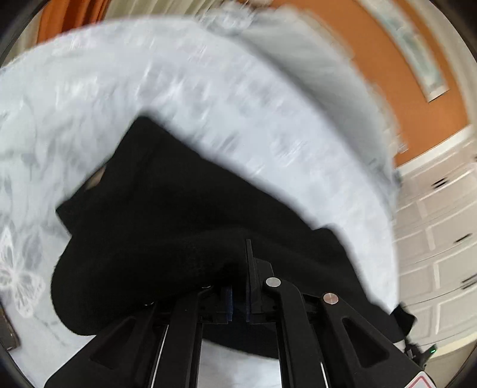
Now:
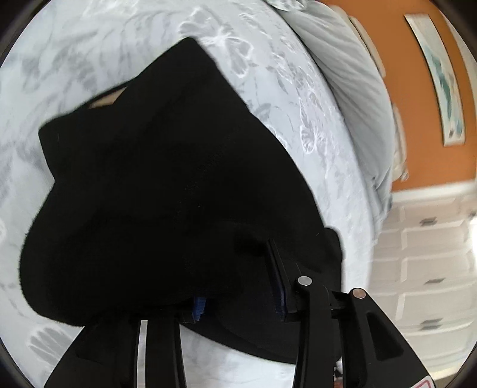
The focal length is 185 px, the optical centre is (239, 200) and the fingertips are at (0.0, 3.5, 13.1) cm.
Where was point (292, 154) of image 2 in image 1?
[265, 174]
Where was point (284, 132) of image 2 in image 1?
[255, 155]
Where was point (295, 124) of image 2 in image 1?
[265, 144]
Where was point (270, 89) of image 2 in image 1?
[232, 120]
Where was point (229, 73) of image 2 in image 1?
[186, 124]
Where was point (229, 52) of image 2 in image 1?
[184, 102]
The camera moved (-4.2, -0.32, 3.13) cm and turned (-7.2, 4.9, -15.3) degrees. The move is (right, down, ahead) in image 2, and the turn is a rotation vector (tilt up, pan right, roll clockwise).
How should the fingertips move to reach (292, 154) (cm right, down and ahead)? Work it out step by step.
In image 1: (265, 174)
Lens distortion: small
Corrected for the turn = (265, 174) rotated by (7.2, -4.9, 15.3) degrees = (259, 156)
Shift in x = 259 - 292 = -33 px
Pixels from centre = 259 - 239 = 20 px
Depth = (focal length × move right - pixels from centre × move ahead) / shift = (185 × (-4.2) - 20 × 3.13) / (-33) = (-777 - 62.6) / (-33) = -839.6 / (-33) = 25.4 cm
Right of the camera ≈ 7.6 cm
Down from the camera ≈ -6.7 cm
Offset = (right, down, depth) - fingertips = (7.6, -6.7, 25.4) - (0.0, 3.5, 13.1) = (7.6, -10.2, 12.3) cm
Between the fingers? no
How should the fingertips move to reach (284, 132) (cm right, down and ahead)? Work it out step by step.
In image 1: (255, 155)
Lens distortion: too large to triangulate
Depth ≈ 25.1 cm
Right of the camera ≈ 6.6 cm
Down from the camera ≈ -9.9 cm
Offset = (right, down, depth) - fingertips = (6.6, -9.9, 25.1) - (0.0, 3.5, 13.1) = (6.6, -13.4, 12.0) cm
Between the fingers? no
